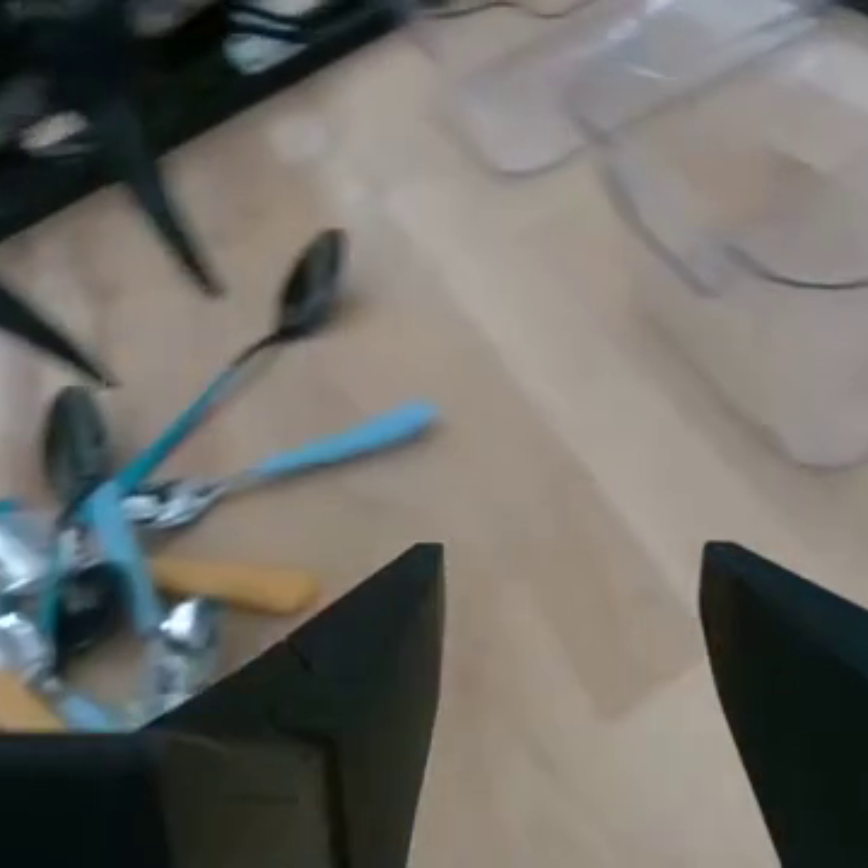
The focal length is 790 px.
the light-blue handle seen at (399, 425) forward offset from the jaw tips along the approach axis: 238 mm
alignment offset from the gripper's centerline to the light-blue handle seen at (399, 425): Left: 54 mm, down: 64 mm
